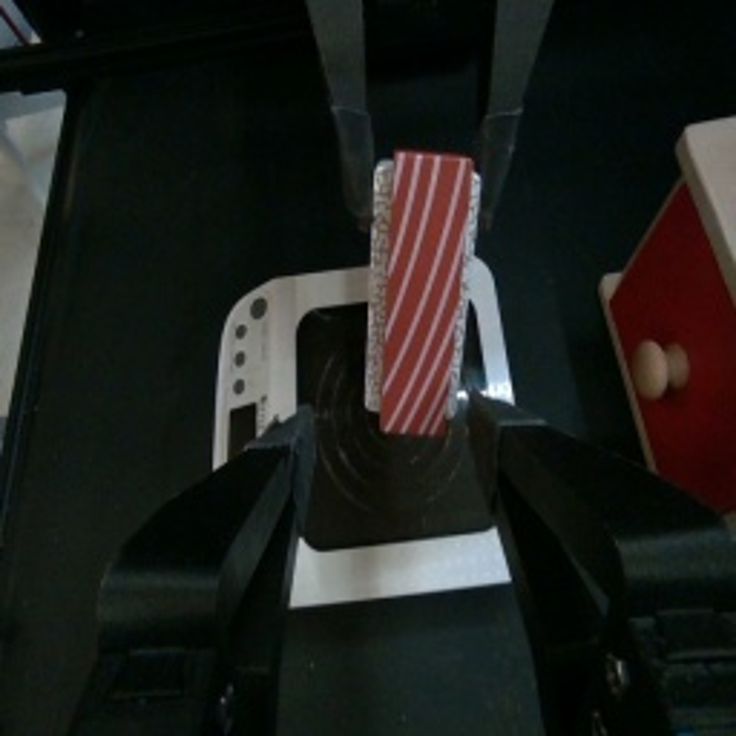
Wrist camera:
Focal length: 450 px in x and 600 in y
farther of point (4, 536) and point (619, 61) - Point (619, 61)
depth to point (470, 596) - 0.246 metres
point (619, 61) to point (470, 596) dist - 0.348 metres
point (622, 539) compared to point (697, 398), nearer - Point (622, 539)
